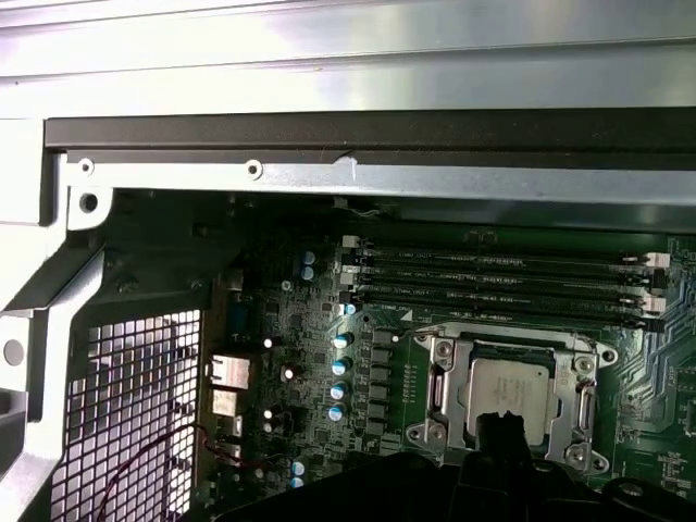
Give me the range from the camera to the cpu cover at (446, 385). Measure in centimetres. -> The cpu cover at (446, 385) sits about 23 centimetres away.
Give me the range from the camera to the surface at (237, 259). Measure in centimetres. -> The surface at (237, 259) sits about 25 centimetres away.
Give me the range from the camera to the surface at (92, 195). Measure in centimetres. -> The surface at (92, 195) sits about 12 centimetres away.
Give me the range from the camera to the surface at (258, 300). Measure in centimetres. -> The surface at (258, 300) sits about 26 centimetres away.
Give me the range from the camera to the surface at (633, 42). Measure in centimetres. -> The surface at (633, 42) sits about 8 centimetres away.
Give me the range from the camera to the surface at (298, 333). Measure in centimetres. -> The surface at (298, 333) sits about 26 centimetres away.
